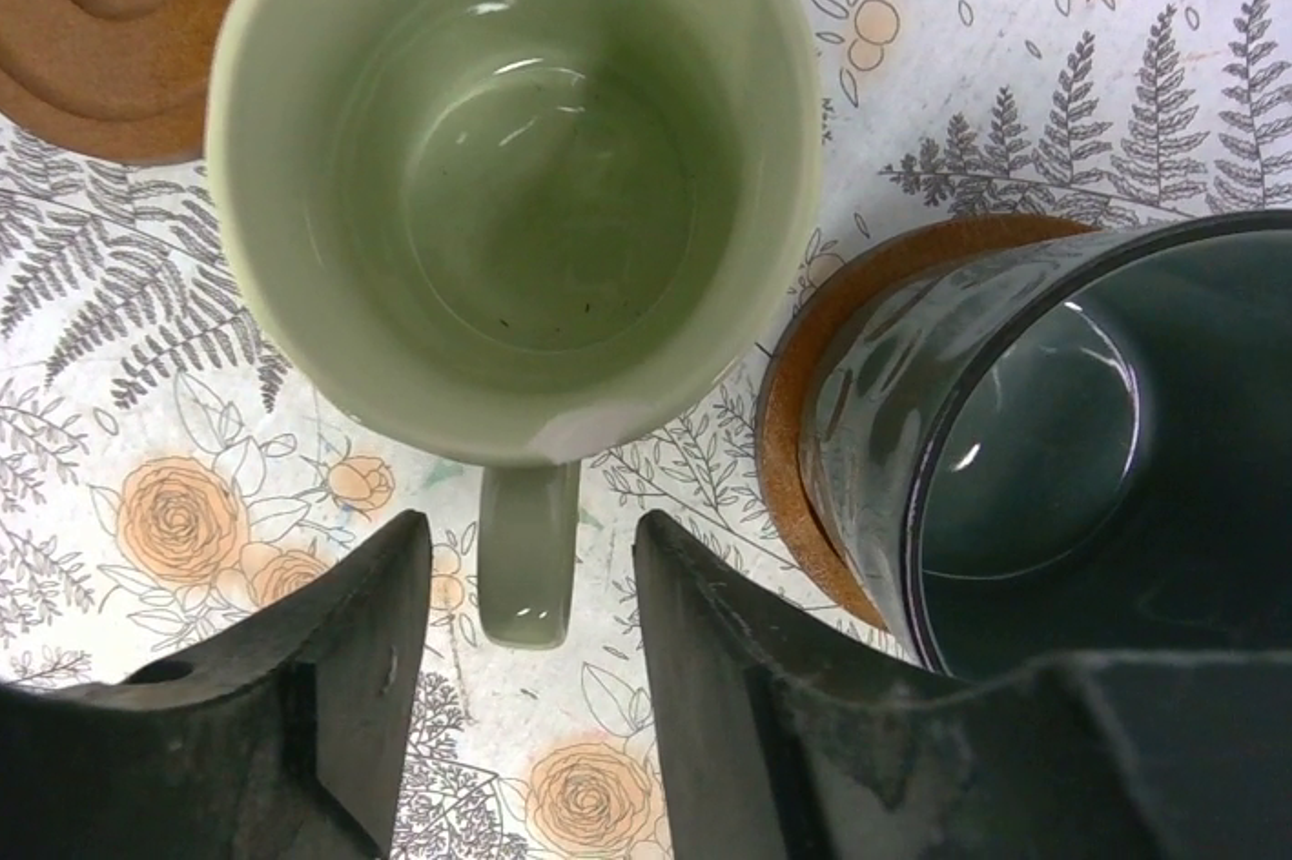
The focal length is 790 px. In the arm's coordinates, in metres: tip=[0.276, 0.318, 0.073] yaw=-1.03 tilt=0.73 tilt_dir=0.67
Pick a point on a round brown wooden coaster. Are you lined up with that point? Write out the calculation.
Round brown wooden coaster: pixel (939, 245)
Spot straight below the gripper: (531, 528)
Gap right in the image ≈ 0.092 m
Gap up in the image ≈ 0.056 m
Image right, in the arm's axes = (cos(yaw), sin(yaw)) = (cos(-1.03), sin(-1.03)) = (0.515, -0.857)
Image up, in the arm's axes = (-sin(yaw), cos(yaw)) = (0.857, 0.515)
Move = gap right × image right + gap up × image up = 0.092 × (0.515, -0.857) + 0.056 × (0.857, 0.515) = (0.095, -0.050) m
New position = tip + move = (0.276, 0.318) + (0.095, -0.050) = (0.371, 0.268) m
Distance to move = √(0.095² + (-0.050)²) = 0.107 m
Lined up (within 0.02 m)? 0.107 ≥ 0.02, so no
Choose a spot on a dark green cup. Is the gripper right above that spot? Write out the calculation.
Dark green cup: pixel (1052, 418)
Spot straight below the gripper: (531, 528)
Gap right in the image ≈ 0.120 m
Gap up in the image ≈ 0.015 m
Image right, in the arm's axes = (cos(yaw), sin(yaw)) = (cos(-1.03), sin(-1.03)) = (0.515, -0.857)
Image up, in the arm's axes = (-sin(yaw), cos(yaw)) = (0.857, 0.515)
Move = gap right × image right + gap up × image up = 0.120 × (0.515, -0.857) + 0.015 × (0.857, 0.515) = (0.075, -0.095) m
New position = tip + move = (0.276, 0.318) + (0.075, -0.095) = (0.351, 0.223) m
Distance to move = √(0.075² + (-0.095)²) = 0.121 m
Lined up (within 0.02 m)? 0.121 ≥ 0.02, so no
